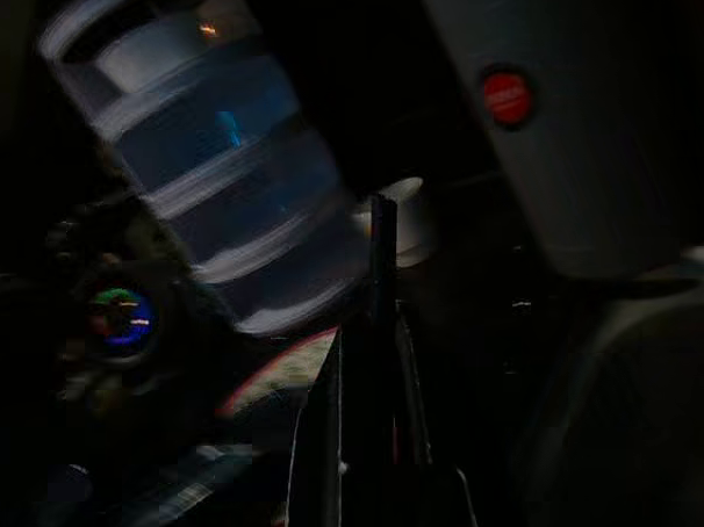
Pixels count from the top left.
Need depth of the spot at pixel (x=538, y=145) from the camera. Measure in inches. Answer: About 12.9 inches
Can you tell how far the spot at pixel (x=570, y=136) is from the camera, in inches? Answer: About 12.3 inches
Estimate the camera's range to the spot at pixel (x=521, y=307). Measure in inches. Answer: About 15.0 inches
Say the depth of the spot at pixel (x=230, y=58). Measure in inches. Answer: About 21.5 inches
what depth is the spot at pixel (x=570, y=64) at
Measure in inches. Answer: About 11.4 inches
